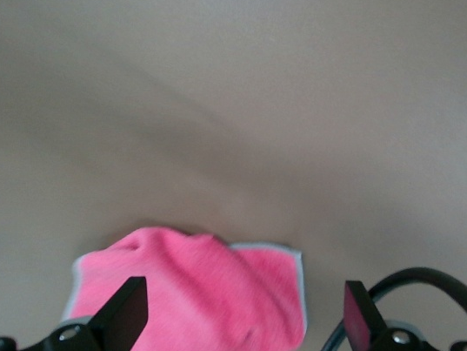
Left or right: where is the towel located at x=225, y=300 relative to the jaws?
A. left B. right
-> A
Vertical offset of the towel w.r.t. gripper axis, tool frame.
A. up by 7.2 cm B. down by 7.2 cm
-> B
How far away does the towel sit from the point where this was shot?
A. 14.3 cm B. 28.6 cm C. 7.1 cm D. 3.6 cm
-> B
